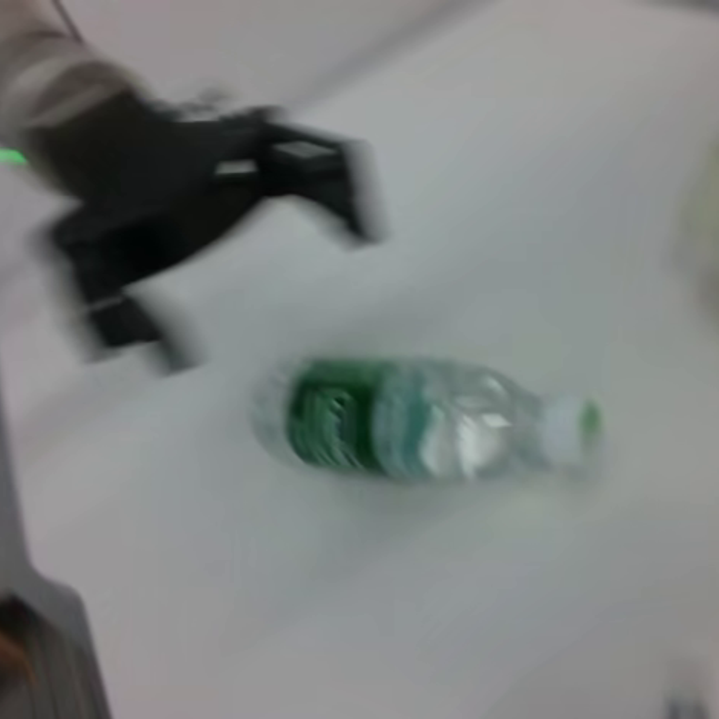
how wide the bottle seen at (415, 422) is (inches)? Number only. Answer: 2.3
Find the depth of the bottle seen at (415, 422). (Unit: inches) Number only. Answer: 16.9
